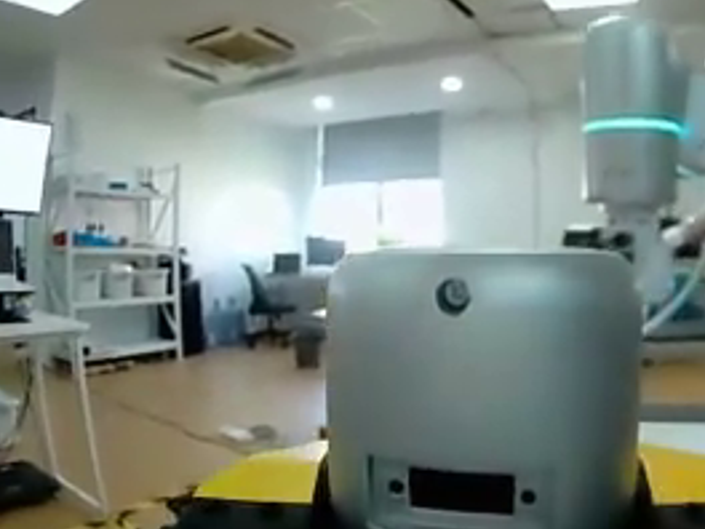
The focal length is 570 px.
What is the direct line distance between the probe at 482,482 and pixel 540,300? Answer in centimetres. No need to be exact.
Around 3 cm

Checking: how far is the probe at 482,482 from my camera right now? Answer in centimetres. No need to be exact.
Around 7 cm

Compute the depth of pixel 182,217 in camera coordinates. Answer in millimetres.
Around 5364 mm

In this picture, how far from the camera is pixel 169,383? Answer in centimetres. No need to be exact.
Around 408 cm

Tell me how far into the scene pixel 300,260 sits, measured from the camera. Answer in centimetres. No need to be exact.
Around 607 cm

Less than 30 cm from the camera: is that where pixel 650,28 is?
No

